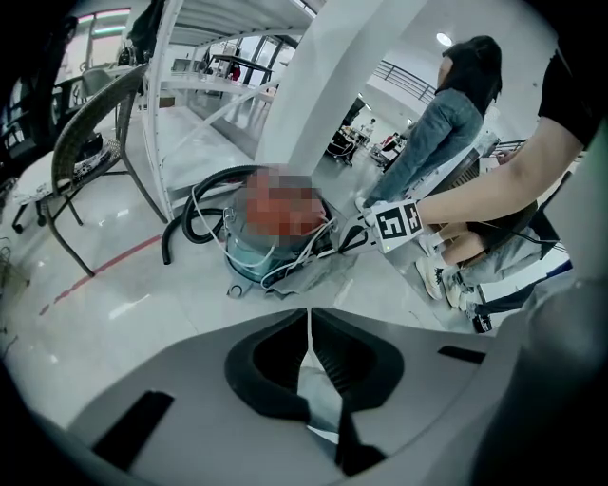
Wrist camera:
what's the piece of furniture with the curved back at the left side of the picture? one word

Chair

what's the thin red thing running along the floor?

It's a red line marked on the floor.

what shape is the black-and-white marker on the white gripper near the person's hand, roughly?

roughly square

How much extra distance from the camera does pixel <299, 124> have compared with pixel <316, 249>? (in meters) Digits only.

0.064

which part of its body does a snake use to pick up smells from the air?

A snake uses its tongue to collect scents from the air.

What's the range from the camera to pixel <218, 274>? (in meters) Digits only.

0.541

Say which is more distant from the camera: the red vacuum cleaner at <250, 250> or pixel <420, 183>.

pixel <420, 183>

